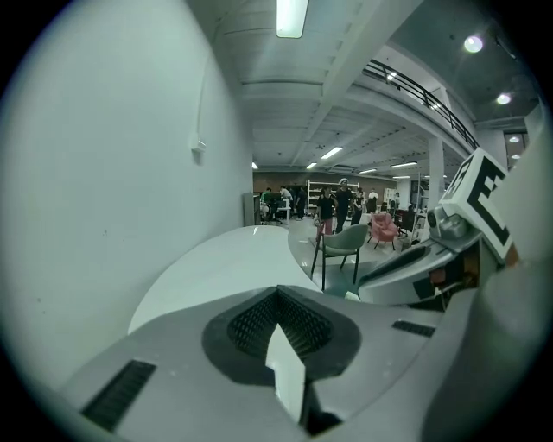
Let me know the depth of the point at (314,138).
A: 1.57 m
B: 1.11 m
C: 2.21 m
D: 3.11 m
D: 3.11 m
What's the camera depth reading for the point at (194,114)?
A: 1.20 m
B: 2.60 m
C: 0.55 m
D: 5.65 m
C: 0.55 m
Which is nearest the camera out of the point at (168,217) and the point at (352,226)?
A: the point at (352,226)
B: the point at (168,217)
B: the point at (168,217)
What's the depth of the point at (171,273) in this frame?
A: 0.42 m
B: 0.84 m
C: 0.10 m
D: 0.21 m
A: 0.42 m
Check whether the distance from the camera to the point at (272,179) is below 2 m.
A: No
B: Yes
A: No
